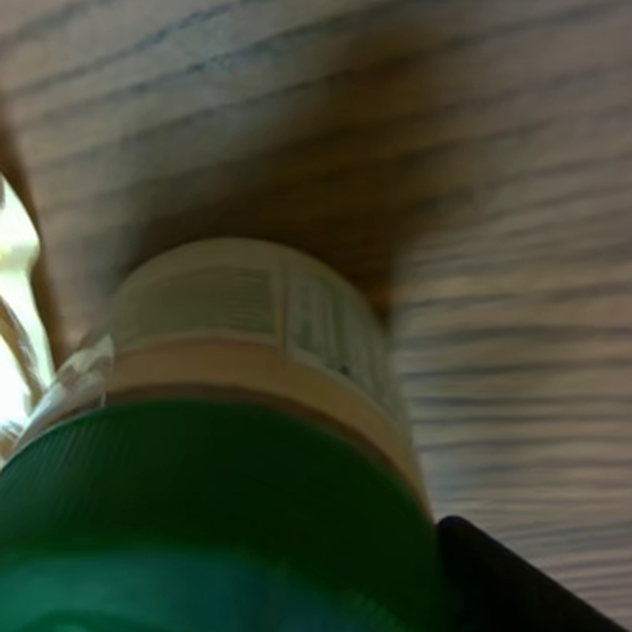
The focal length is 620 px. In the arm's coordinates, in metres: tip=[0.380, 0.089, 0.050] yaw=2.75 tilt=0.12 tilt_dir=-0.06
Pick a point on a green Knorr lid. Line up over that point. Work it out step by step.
Green Knorr lid: at (195, 534)
Spot straight below the gripper: (254, 360)
Error right in the picture ≈ 0.000 m
Error up in the picture ≈ 0.028 m, after correcting for the viewing angle (in raw pixels, the point is below the landing spot)
Picture right, in the arm's axes = (cos(yaw), sin(yaw)) = (cos(2.75), sin(2.75)) = (-0.924, 0.382)
Picture up, in the arm's axes = (-sin(yaw), cos(yaw)) = (-0.382, -0.924)
Move = error right × picture right + error up × picture up = 0.000 × (-0.924, 0.382) + 0.028 × (-0.382, -0.924) = (-0.011, -0.026) m
New position = tip + move = (0.380, 0.089) + (-0.011, -0.026) = (0.369, 0.063) m
Length of the move = √((-0.011)² + (-0.026)²) = 0.028 m
Lined up before moving (within 0.02 m)? 0.028 ≥ 0.02, so no
